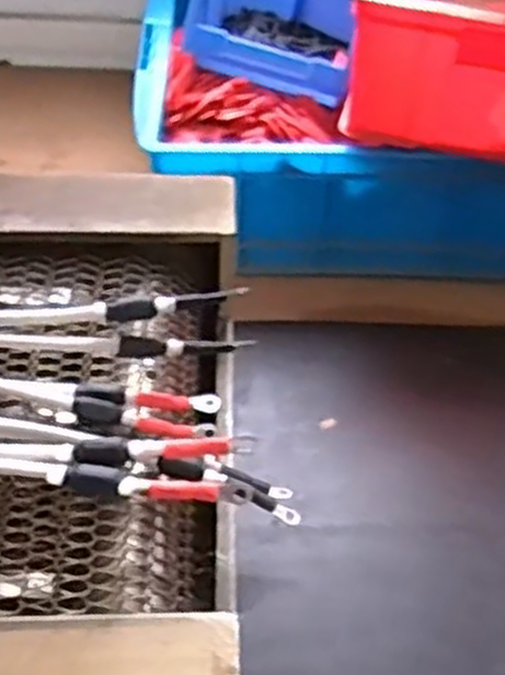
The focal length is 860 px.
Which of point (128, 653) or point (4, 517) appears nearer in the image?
point (128, 653)

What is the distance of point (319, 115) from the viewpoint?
2.982ft

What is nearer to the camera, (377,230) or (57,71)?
(377,230)

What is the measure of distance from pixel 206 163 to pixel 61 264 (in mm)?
246

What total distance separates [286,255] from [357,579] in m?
0.373

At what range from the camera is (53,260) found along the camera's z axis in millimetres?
650

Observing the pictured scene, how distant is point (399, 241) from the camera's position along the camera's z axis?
3.004ft

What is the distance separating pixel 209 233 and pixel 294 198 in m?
0.239

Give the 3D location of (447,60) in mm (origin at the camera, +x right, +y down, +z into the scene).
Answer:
(170, -239, 759)

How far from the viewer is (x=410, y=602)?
0.686 meters

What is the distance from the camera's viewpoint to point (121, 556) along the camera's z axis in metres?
0.493

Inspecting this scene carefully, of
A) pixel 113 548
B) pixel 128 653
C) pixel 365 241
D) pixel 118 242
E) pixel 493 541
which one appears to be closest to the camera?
pixel 128 653

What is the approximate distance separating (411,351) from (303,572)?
27.2 centimetres

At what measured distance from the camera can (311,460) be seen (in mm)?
777

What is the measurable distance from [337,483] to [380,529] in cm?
5.8

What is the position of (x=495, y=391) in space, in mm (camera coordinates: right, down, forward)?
(240, 54, 830)

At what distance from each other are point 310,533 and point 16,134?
66.6 cm

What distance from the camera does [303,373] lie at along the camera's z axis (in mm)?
842

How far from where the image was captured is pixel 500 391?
829 millimetres

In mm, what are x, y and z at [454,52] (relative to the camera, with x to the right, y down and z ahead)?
(174, -243, 751)

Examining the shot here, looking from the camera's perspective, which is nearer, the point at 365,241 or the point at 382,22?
the point at 382,22

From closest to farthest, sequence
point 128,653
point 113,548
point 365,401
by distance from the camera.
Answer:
point 128,653 → point 113,548 → point 365,401

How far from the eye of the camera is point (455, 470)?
77.7cm
